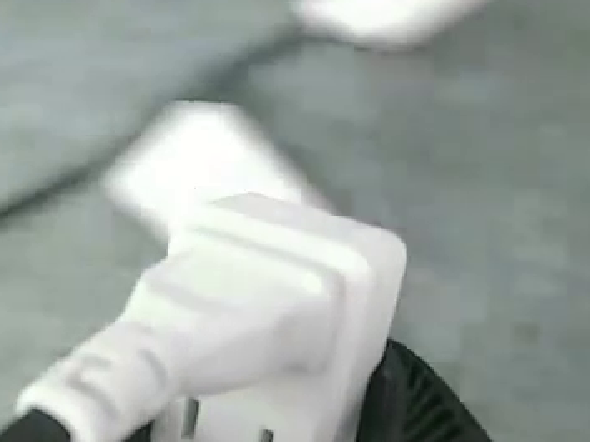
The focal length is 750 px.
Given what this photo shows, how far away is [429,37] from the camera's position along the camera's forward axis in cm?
20.7

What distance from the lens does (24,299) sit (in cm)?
21.1

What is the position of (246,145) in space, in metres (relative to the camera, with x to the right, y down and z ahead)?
(-0.012, -0.019, 0.189)

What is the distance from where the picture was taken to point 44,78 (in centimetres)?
20.6

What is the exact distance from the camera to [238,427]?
10.6cm

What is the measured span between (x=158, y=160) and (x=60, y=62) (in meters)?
0.044

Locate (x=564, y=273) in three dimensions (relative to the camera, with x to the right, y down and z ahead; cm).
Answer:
(7.6, 1.5, 21.3)

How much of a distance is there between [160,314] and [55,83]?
0.135m

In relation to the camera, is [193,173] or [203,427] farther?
[193,173]

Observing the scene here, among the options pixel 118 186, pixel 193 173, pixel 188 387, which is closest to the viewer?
pixel 188 387

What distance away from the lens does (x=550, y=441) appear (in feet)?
0.710

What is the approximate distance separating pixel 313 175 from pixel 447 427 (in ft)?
0.380

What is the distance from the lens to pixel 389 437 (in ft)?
0.337

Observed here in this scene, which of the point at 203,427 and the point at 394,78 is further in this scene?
the point at 394,78

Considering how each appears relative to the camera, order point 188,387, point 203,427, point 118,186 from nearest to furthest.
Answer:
point 188,387 → point 203,427 → point 118,186

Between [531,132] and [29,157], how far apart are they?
0.139 meters

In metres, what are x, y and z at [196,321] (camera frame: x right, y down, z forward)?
(-0.012, 0.012, 0.090)

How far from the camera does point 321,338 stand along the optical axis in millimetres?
101

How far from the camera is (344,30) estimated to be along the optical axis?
206 millimetres

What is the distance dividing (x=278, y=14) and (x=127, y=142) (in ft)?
0.178

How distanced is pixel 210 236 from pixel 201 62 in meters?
0.110

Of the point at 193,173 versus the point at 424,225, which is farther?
the point at 424,225

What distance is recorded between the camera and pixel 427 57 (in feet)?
0.680
